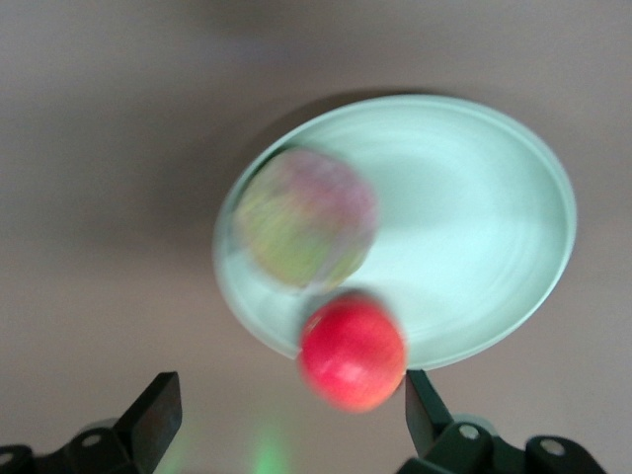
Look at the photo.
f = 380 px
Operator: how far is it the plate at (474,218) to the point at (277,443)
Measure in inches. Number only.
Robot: 14.6
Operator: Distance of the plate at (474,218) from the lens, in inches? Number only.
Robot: 9.8
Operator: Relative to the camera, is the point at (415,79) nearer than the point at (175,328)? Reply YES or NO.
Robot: YES.
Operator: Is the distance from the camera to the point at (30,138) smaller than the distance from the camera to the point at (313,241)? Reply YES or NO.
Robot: NO.
